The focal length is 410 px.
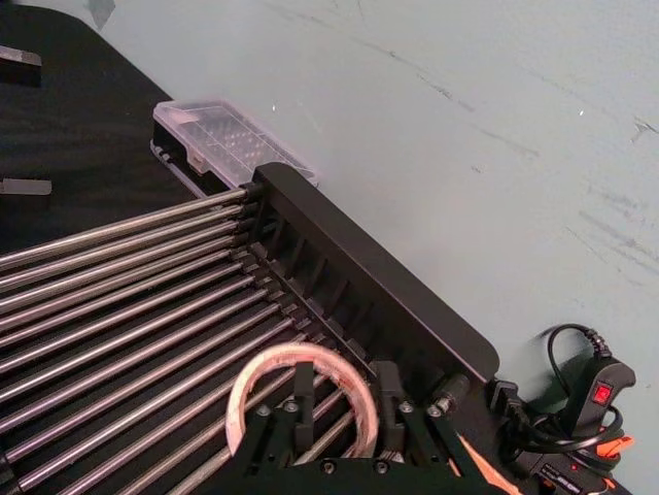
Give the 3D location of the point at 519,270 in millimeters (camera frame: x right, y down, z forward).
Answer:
(145, 13, 312)

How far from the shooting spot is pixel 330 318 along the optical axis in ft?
1.03

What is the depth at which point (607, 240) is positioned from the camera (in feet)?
0.88

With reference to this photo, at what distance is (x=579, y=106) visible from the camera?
25.3 cm

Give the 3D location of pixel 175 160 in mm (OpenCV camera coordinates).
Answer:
(-156, -93, 403)

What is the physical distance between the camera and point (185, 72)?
0.50 meters

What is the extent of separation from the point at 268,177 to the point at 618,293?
259 mm

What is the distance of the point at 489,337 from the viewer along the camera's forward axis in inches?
13.77

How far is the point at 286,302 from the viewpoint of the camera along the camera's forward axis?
1.052ft

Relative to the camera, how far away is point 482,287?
0.34 m

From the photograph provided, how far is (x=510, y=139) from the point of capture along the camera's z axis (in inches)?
11.23

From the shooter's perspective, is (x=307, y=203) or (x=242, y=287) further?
(x=242, y=287)

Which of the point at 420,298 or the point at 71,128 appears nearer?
the point at 420,298

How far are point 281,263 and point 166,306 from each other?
0.09m

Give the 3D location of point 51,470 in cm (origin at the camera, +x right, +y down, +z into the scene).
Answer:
(-13.6, 10.6, 19.5)

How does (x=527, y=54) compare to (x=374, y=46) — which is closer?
(x=527, y=54)

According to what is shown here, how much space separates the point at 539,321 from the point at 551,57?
189 millimetres

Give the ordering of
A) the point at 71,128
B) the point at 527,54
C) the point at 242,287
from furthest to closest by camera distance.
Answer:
the point at 71,128 > the point at 242,287 > the point at 527,54

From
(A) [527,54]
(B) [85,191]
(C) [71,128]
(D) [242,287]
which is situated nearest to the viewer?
(A) [527,54]

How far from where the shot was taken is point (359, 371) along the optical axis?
296mm

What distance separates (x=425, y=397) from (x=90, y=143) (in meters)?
0.39

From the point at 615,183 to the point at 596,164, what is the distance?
0.63 inches

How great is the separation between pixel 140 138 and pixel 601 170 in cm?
42.9
